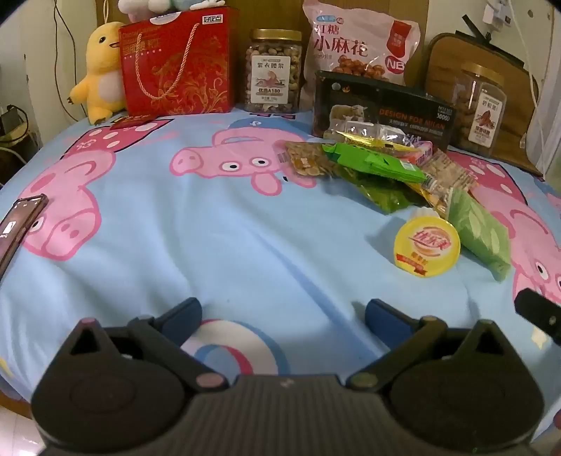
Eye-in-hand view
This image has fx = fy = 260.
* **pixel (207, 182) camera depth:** 0.226 m
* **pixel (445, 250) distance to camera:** 0.158 m
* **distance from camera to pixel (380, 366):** 0.065 m
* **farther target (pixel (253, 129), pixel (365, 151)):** pixel (253, 129)
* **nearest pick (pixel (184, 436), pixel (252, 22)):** pixel (184, 436)
